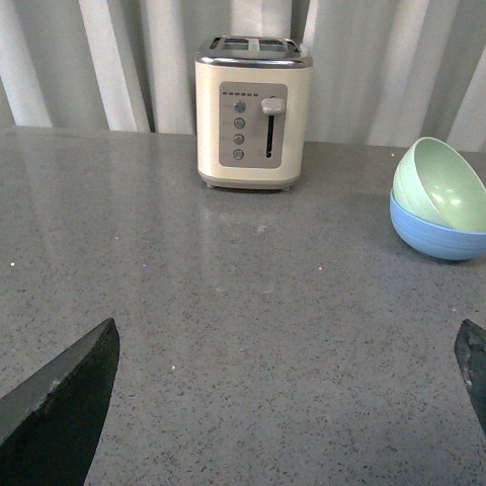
### How far does the blue bowl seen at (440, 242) sit to either side of the jaws in cm?
20.2 cm to the right.

### Find how much the toaster is above or below the end effector axis, per the wrist camera. Answer in cm.
Move 0.2 cm up.

### If the end effector travels 44 cm straight along where it's pointed, does it stop short of the blue bowl? Write 1 for yes and 0 for no.
0

